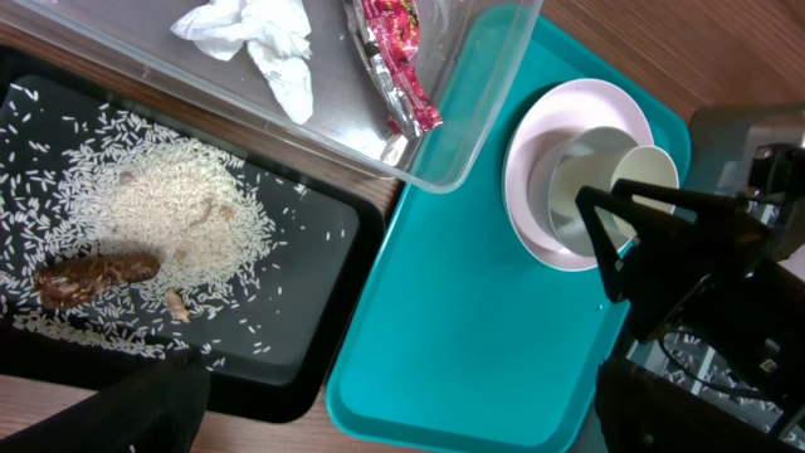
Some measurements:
(1) What offset, measured in the gripper's frame, separates the fingertips from the plate seen at (585, 105)? Answer in a sentence.
Solution: Using the gripper's own axes, the move from the fingertips to the plate seen at (585, 105) is 177 mm to the right, 5 mm up and 341 mm forward.
(2) What left/right and up/down correction puts the tissue seen at (267, 24) dead ahead of the jaws? Answer in a sentence.
Solution: The horizontal and vertical correction to target the tissue seen at (267, 24) is 86 mm to the left and 75 mm up.
(3) how much further forward from fingertips to the tissue seen at (267, 24)
Answer in a sentence.
Solution: The gripper's remaining advance to be level with the tissue seen at (267, 24) is 214 mm.
